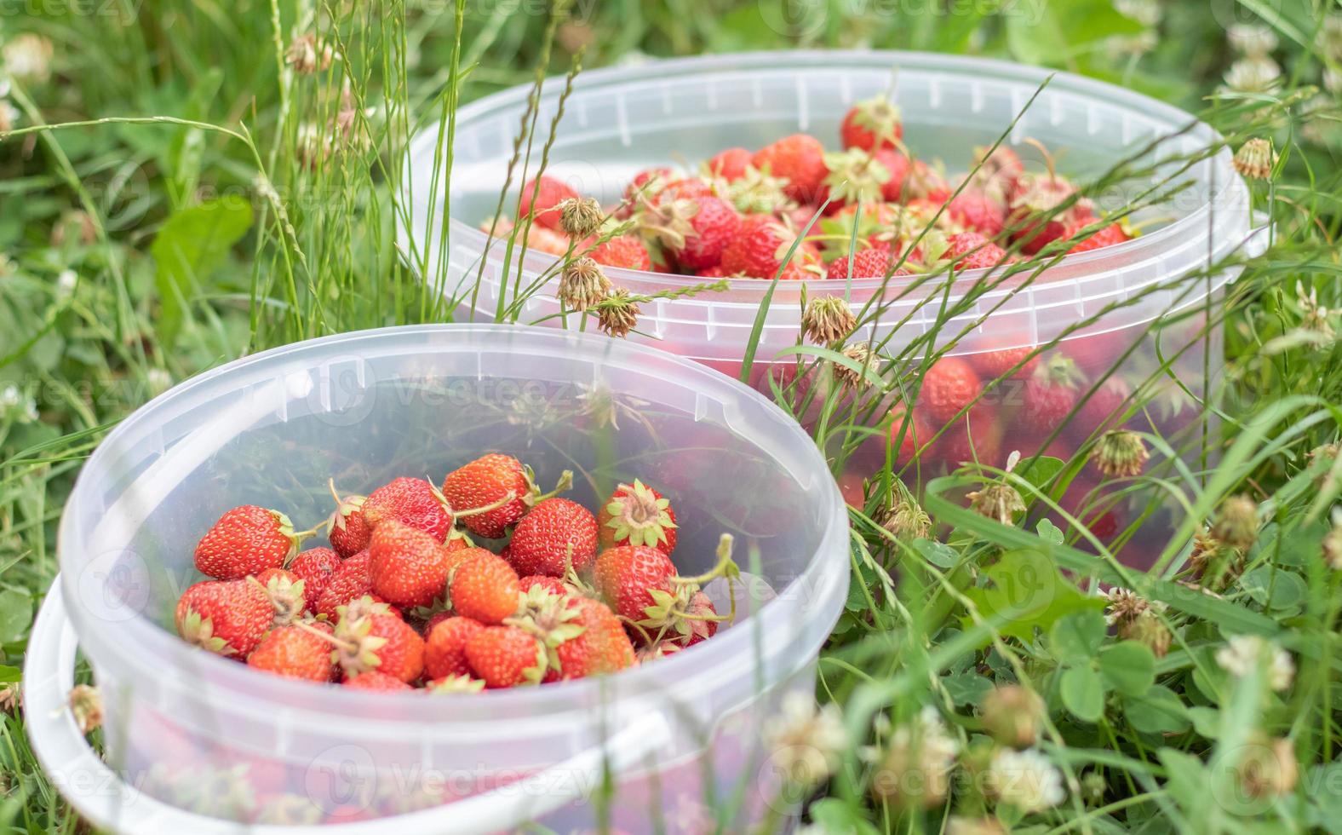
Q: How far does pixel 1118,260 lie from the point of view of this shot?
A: About 54.0 cm
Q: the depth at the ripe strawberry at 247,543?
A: About 48.4 cm
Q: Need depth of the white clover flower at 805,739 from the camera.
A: About 37.0 cm
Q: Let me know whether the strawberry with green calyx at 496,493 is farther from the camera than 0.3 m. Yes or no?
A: Yes
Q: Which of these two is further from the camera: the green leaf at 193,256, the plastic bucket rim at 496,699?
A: The green leaf
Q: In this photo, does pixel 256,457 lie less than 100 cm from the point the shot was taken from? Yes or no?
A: Yes
